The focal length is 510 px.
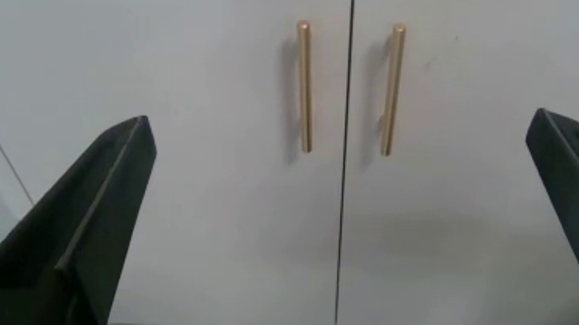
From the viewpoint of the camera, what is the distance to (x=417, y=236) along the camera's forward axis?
65.7 cm

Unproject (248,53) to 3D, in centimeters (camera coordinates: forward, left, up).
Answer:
(47.5, 3.8, 10.3)

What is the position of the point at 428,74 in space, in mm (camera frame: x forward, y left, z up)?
(477, -134, 85)

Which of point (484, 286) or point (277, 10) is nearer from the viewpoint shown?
point (277, 10)

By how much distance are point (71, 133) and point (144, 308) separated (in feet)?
1.25

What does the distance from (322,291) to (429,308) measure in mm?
176

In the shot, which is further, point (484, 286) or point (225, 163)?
point (484, 286)

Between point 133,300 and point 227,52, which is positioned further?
point 133,300

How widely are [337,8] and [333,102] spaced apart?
0.345 feet

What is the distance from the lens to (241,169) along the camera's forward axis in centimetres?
58.8

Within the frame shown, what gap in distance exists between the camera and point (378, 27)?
17.52 inches

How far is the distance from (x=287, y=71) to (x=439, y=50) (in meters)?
0.14

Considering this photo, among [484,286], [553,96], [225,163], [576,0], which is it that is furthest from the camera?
[484,286]

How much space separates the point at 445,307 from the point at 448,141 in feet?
1.17

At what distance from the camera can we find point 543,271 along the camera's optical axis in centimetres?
69.5

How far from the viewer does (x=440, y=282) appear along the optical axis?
0.73 meters

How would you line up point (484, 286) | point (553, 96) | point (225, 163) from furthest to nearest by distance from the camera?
point (484, 286), point (225, 163), point (553, 96)

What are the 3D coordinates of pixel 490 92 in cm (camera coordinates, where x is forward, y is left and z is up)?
(48.6, -19.9, 6.9)

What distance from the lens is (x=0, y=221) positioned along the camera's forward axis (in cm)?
66.2

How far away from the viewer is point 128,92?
1.703 feet

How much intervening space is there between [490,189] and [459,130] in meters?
0.11

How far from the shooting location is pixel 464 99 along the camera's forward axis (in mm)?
495

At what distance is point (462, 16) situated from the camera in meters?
0.43
